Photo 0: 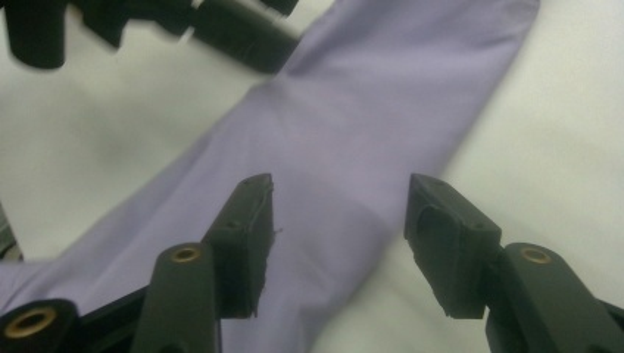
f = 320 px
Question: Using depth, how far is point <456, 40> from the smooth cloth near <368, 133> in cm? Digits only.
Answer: 8.0

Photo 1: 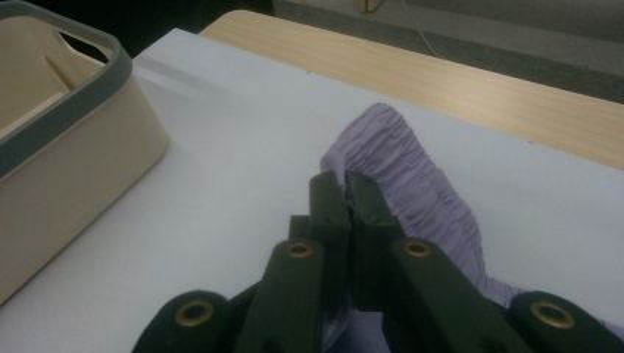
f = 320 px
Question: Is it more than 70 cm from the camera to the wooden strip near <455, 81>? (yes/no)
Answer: no

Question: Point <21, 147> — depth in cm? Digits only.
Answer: 17.5

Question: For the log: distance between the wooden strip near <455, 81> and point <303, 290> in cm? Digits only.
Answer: 32.0

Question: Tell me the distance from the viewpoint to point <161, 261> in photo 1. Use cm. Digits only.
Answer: 21.8

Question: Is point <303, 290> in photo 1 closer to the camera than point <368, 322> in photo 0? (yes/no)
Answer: yes

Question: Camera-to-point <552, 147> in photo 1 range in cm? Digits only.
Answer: 26.1

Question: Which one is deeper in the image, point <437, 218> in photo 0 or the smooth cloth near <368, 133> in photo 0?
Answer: smooth cloth near <368, 133> in photo 0

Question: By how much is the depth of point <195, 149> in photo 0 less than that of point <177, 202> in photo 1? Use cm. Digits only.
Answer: 5.1

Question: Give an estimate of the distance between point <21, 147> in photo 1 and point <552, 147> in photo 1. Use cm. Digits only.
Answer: 36.8

